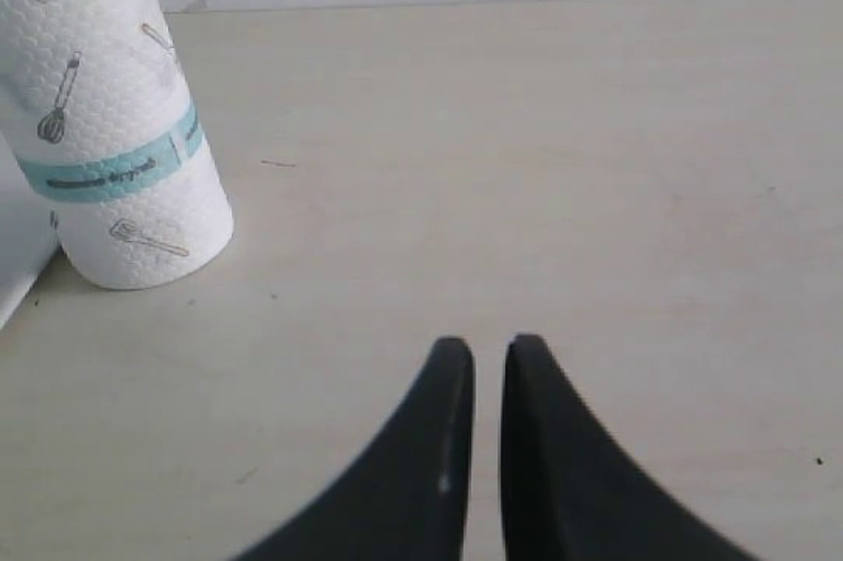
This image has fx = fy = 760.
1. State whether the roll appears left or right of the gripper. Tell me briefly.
Hmm, left.
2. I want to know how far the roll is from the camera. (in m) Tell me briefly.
Close to 0.333 m.
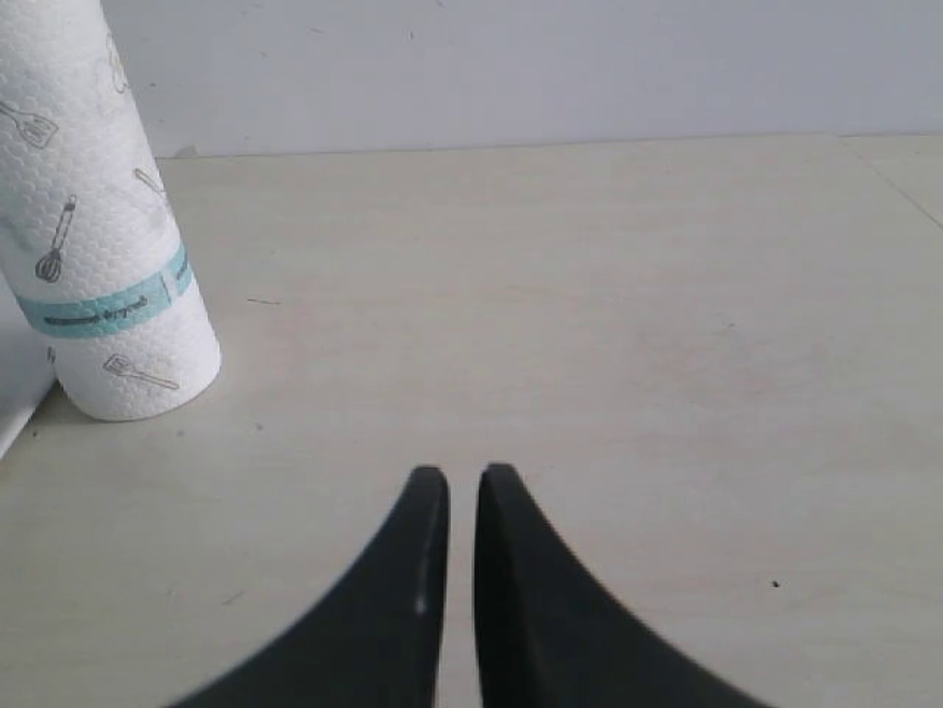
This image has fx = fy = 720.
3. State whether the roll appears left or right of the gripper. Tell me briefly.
Hmm, left.
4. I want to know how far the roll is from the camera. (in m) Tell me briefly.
Close to 0.332 m.
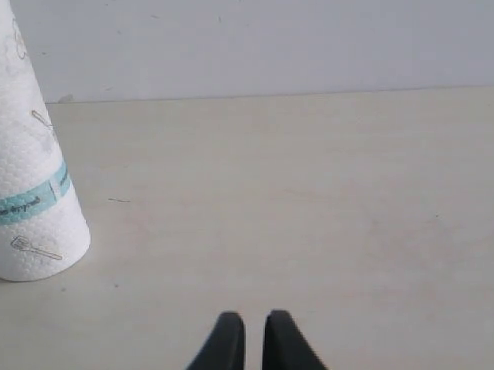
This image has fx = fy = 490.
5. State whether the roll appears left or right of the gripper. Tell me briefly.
Hmm, left.
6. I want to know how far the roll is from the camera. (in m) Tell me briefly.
Close to 0.332 m.
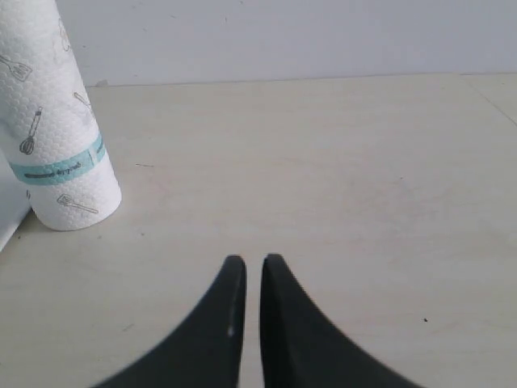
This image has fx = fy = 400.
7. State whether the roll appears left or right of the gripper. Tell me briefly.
Hmm, left.
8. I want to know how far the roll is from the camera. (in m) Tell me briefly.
Close to 0.332 m.
